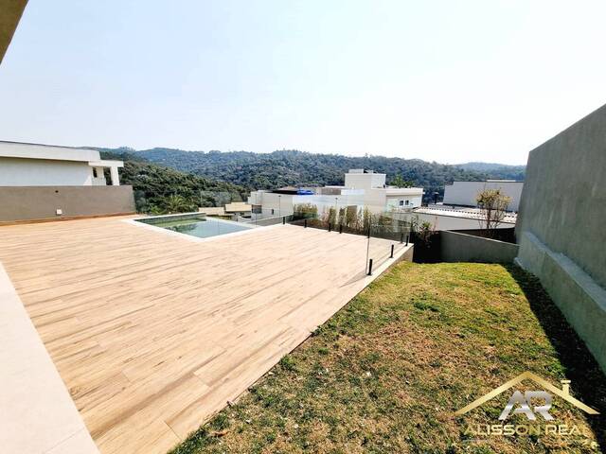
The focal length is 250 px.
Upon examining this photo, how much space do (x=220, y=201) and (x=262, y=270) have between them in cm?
1085

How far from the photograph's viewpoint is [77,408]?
1845 mm

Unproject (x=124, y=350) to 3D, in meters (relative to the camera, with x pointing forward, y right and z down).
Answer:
(2.53, -1.84, 1.27)

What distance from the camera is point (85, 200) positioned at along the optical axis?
33.8ft

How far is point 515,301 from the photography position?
3.69m

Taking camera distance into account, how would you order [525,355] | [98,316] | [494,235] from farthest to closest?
[494,235]
[98,316]
[525,355]

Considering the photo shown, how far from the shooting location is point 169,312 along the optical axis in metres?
3.29

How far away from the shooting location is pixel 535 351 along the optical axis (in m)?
2.59

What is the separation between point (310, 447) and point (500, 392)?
1.70 meters

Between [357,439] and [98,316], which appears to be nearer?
[357,439]

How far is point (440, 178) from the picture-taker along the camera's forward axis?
56094 mm

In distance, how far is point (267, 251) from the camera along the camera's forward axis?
623 cm

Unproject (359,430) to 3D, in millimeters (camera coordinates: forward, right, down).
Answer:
(1779, 407, 1474)

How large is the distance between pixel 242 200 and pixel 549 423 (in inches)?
651

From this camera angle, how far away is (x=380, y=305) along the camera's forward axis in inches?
146

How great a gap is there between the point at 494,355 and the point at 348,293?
192 centimetres

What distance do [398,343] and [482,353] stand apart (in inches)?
32.9

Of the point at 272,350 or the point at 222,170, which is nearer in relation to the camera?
the point at 272,350

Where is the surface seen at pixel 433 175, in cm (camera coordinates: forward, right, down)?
(5738, 3033, -1202)

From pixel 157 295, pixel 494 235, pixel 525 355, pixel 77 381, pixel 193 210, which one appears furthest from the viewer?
pixel 193 210

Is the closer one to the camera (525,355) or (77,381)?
(77,381)

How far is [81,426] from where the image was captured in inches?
61.2

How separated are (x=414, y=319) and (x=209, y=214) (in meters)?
12.0
